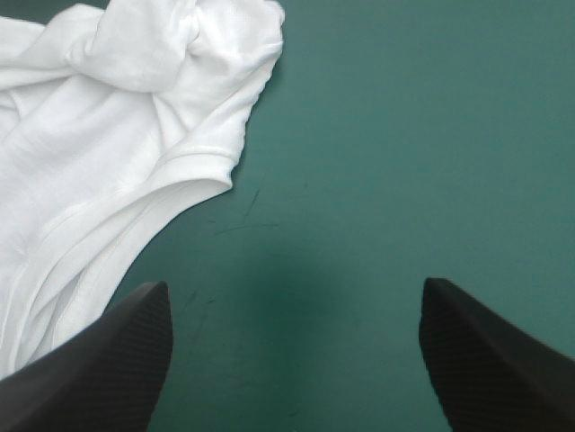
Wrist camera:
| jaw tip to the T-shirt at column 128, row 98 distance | 10.2 in. |
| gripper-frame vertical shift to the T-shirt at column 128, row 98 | Up 0.9 in. |
